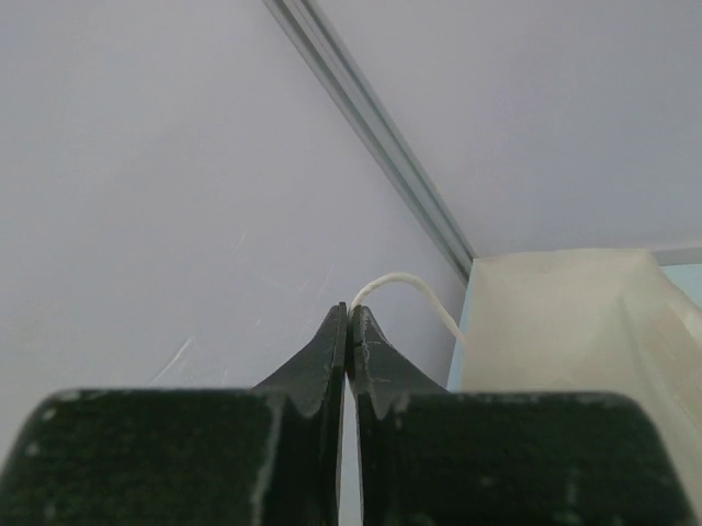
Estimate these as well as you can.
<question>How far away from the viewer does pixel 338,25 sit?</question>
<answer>42.1 cm</answer>
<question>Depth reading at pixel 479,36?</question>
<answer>38.3 cm</answer>
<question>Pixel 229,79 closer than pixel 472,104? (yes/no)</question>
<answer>yes</answer>
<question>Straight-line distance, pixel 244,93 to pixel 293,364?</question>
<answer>33.6 cm</answer>
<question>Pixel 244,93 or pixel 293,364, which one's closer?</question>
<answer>pixel 293,364</answer>
